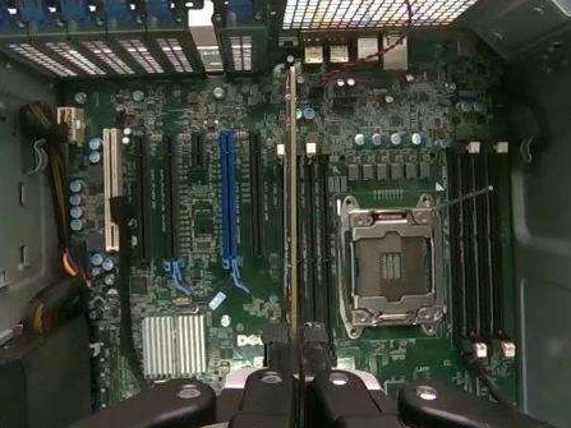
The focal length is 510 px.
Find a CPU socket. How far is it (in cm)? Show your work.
Position in the image: (392, 272)
Opposite edges: (388, 208), (393, 324)
Size in pixels = sqrt((393 - 388)^2 + (324 - 208)^2) = 116 px
True size: about 8.3 cm
Depth = focal length * true size / size in pixels = 510 * 8.3 / 116 = 36.5 cm
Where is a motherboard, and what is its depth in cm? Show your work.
Position in the image: (397, 208)
Opposite edges: (73, 232), (509, 216)
Size in pixels = sqrt((509 - 73)^2 + (232 - 216)^2) = 436 px
True size: about 31.6 cm
Depth = focal length * true size / size in pixels = 510 * 31.6 / 436 = 37.0 cm
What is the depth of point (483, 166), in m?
0.365
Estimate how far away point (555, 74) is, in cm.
31.2
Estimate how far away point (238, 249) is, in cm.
36.4
